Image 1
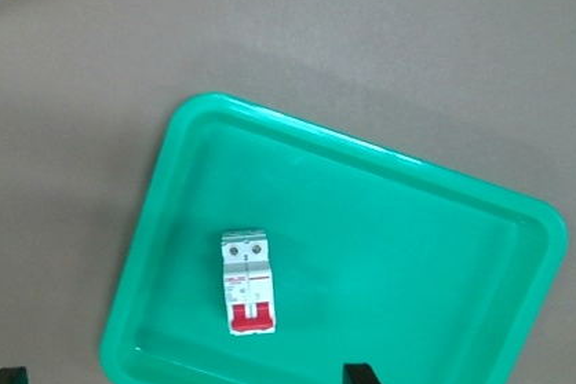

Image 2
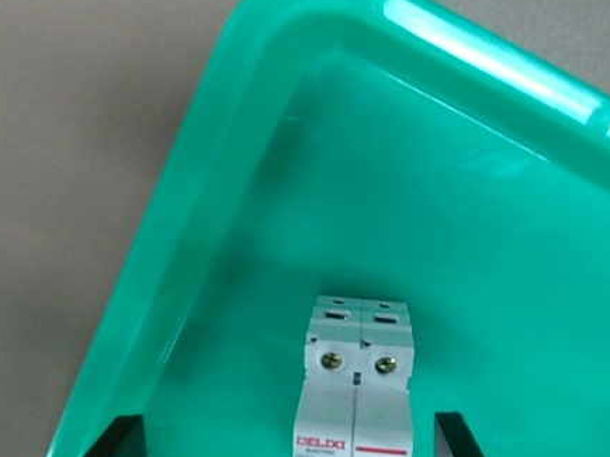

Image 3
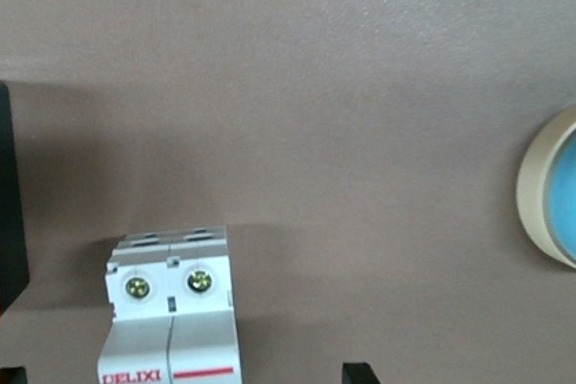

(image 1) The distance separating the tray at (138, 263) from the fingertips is 27.0 centimetres.
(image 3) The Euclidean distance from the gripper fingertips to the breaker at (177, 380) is 3.3 centimetres.
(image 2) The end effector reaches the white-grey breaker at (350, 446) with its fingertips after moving 1.8 centimetres right, 0.2 centimetres down and 0.8 centimetres back.
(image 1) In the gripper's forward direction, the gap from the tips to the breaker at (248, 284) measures 22.1 centimetres.
